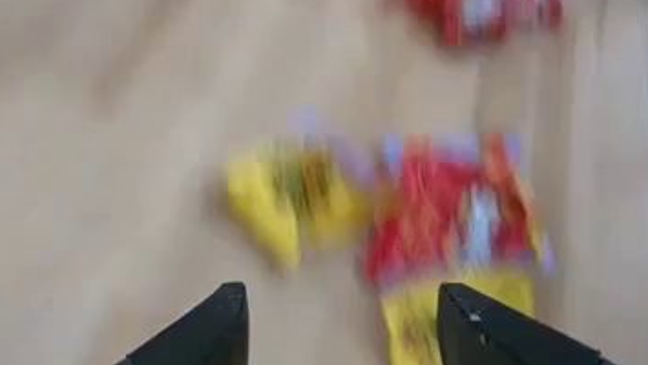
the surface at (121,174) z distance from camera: 26.1 centimeters.
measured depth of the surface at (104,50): 29.1 centimeters.
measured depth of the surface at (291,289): 26.3 centimeters.
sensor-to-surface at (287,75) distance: 32.6 centimeters.
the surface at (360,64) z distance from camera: 35.1 centimeters.
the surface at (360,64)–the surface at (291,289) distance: 15.0 centimeters.
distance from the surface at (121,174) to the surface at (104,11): 9.8 centimeters.
